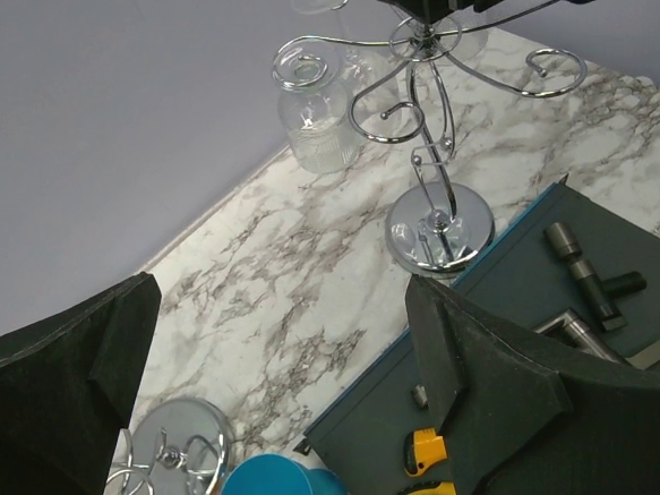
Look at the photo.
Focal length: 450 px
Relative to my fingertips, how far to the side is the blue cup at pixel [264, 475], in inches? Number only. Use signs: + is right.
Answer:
-1.1
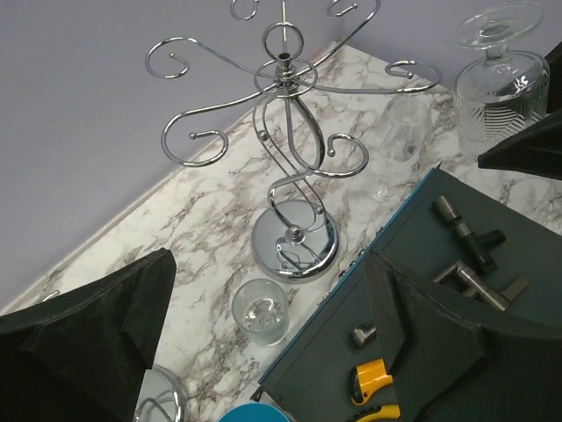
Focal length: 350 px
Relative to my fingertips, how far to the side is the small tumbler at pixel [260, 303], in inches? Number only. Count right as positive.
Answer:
-0.9
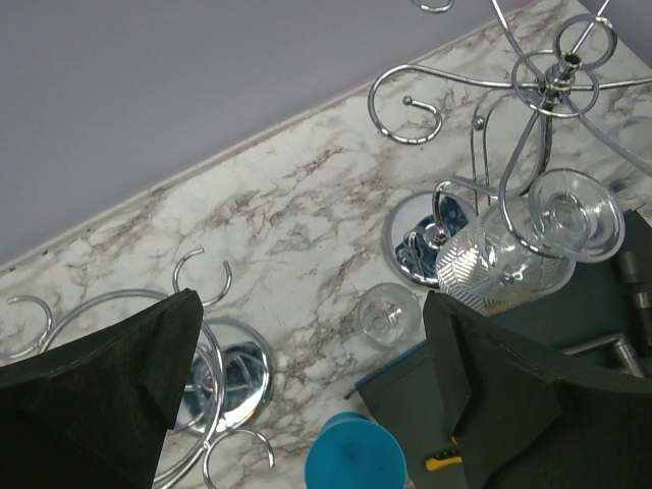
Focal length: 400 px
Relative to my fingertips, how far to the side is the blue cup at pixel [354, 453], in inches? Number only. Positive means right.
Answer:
+1.1
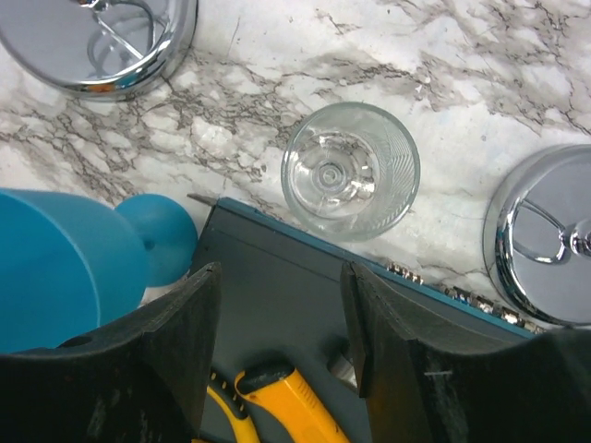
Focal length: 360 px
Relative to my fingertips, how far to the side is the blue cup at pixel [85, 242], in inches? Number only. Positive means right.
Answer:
-2.8
